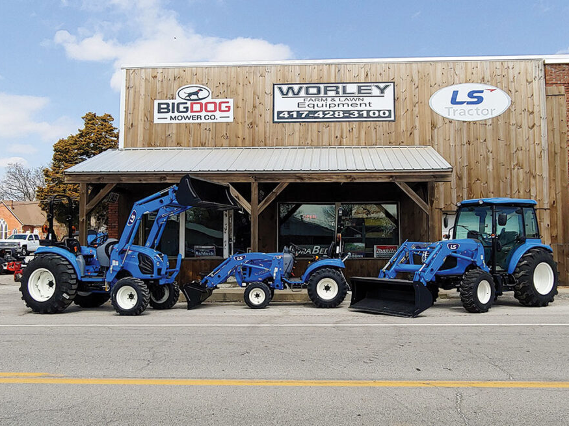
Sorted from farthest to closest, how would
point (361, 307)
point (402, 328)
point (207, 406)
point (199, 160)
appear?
point (199, 160) > point (361, 307) > point (402, 328) > point (207, 406)

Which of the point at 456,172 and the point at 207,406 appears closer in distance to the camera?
the point at 207,406

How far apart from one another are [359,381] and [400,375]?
1.66 ft

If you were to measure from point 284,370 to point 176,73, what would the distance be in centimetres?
1342

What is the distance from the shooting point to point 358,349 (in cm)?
662

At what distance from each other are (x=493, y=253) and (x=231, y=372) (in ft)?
24.4

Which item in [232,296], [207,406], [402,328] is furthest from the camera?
[232,296]

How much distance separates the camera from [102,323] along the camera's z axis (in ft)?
30.3

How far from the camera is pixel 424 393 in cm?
478

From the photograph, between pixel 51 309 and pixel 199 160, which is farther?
pixel 199 160

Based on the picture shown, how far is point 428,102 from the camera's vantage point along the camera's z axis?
1604cm

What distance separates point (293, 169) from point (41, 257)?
20.9ft

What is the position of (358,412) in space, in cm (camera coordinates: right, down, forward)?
(62, 168, 430)

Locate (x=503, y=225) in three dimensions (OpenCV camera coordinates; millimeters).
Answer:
(4640, 268, 10754)

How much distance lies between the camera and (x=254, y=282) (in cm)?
1145

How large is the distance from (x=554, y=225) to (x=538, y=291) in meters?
5.32

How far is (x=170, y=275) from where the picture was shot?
11349 millimetres

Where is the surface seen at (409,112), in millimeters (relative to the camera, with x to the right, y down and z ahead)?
(3935, -3167, 16066)

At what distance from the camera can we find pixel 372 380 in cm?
523

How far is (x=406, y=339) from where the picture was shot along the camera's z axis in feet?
23.7

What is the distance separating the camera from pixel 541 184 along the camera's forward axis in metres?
15.3

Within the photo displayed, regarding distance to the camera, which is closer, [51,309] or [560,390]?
[560,390]

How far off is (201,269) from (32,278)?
612 centimetres
